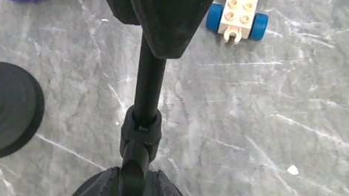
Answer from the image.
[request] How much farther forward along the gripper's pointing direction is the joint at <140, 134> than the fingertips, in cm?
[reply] Roughly 2cm ahead of the tips.
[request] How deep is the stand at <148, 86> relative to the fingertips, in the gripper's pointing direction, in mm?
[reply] Roughly 28mm ahead of the tips.
